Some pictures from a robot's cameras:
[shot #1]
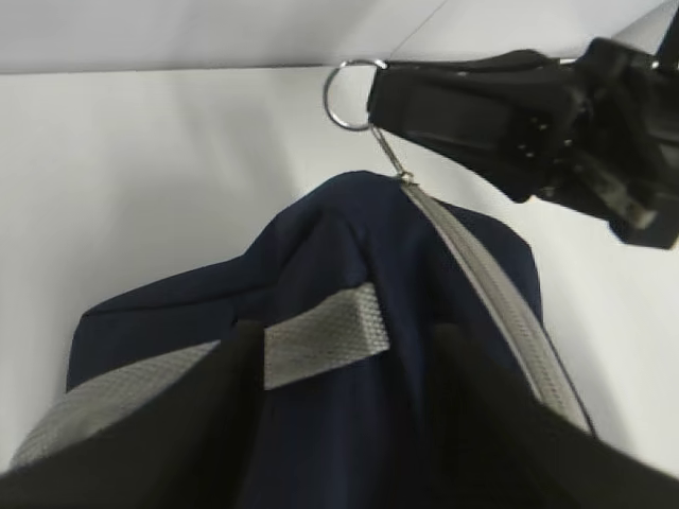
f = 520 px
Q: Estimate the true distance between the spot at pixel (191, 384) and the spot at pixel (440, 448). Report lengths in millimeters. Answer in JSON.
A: {"result_mm": 51}
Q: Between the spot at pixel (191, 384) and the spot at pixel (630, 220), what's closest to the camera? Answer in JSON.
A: {"result": "spot at pixel (191, 384)"}
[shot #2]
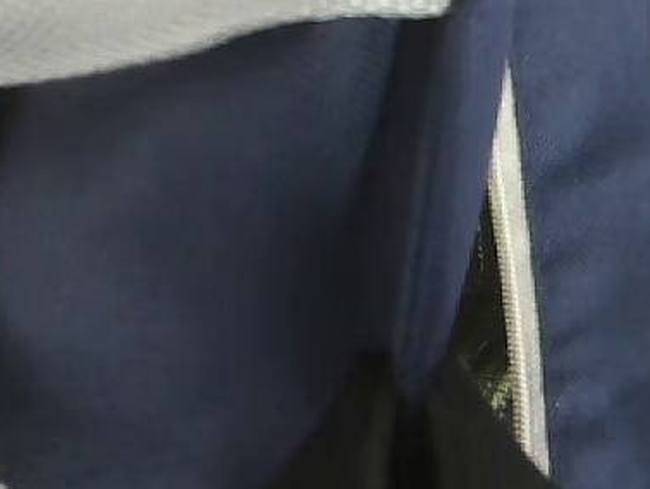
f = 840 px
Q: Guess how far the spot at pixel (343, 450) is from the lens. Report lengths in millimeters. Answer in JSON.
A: {"result_mm": 90}
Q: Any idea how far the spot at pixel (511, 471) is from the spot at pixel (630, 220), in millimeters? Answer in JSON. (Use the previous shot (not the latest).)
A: {"result_mm": 136}
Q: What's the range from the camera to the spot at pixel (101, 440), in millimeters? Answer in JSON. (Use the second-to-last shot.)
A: {"result_mm": 70}
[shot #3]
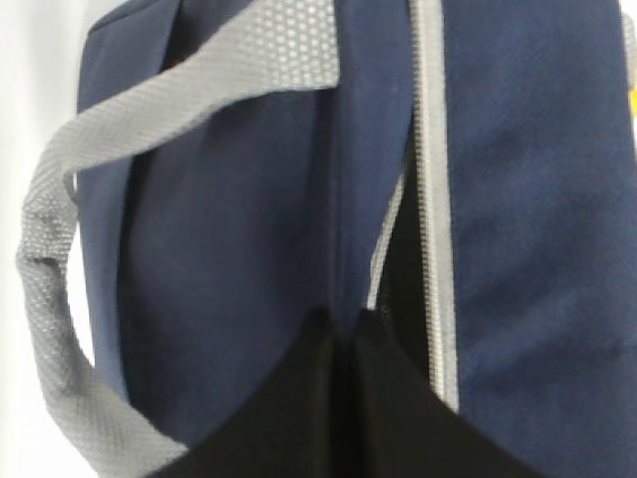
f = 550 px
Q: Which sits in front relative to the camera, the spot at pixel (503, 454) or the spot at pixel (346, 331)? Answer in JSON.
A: {"result": "spot at pixel (503, 454)"}
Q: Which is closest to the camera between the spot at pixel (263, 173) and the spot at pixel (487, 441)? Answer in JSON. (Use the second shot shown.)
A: {"result": "spot at pixel (487, 441)"}
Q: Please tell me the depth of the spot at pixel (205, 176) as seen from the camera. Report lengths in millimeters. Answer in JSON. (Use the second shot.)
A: {"result_mm": 120}
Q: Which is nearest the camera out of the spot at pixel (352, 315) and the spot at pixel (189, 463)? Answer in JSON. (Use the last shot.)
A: {"result": "spot at pixel (189, 463)"}
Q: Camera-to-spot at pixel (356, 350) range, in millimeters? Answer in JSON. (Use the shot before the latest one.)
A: {"result_mm": 118}
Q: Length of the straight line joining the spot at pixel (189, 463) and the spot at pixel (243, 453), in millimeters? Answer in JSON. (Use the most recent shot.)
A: {"result_mm": 6}
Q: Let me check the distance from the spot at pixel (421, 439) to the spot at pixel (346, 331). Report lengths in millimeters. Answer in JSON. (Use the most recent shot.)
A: {"result_mm": 37}
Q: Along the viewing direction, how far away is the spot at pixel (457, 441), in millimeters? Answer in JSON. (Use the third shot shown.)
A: {"result_mm": 71}
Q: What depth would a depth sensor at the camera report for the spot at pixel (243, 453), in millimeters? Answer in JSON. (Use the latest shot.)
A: {"result_mm": 67}
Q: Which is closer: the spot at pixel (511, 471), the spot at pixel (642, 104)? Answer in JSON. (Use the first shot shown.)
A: {"result": "spot at pixel (511, 471)"}
